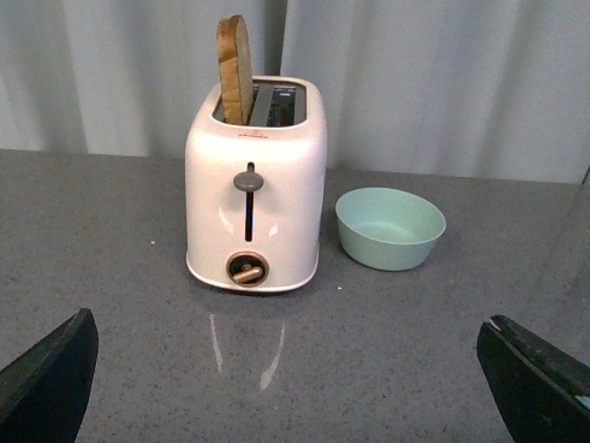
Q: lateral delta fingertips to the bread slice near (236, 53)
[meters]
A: That's 0.013 m to the left.
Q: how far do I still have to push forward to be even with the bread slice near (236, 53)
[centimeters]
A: Looks like 36.9 cm.
